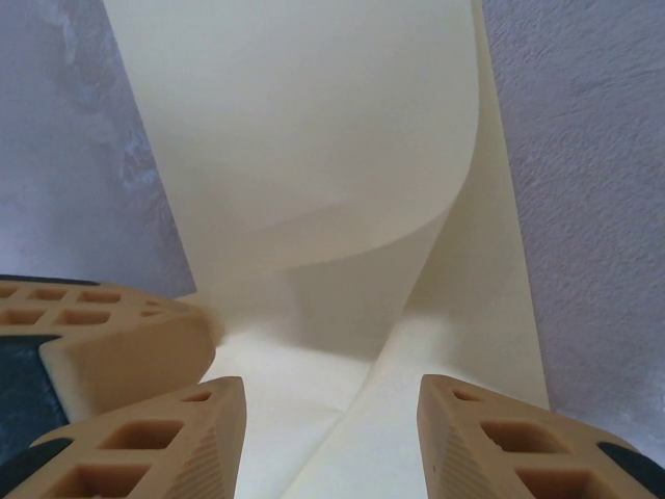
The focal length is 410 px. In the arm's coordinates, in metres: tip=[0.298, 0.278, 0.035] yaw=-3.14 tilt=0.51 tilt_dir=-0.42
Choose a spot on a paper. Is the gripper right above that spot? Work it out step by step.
Paper: pixel (313, 125)
Spot straight below the gripper: (369, 352)
Gap right in the image ≈ -0.016 m
Gap up in the image ≈ 0.060 m
Image right, in the arm's axes = (cos(yaw), sin(yaw)) = (cos(-3.14), sin(-3.14)) = (-1.000, -0.002)
Image up, in the arm's axes = (-sin(yaw), cos(yaw)) = (0.002, -1.000)
Move = gap right · image right + gap up · image up = -0.016 · (-1.000, -0.002) + 0.060 · (0.002, -1.000) = (0.016, -0.060) m
New position = tip + move = (0.298, 0.278) + (0.016, -0.060) = (0.314, 0.218) m
Length of the move = √(0.016² + (-0.060)²) = 0.062 m
Lined up (within 0.02 m)? 0.062 ≥ 0.02, so no
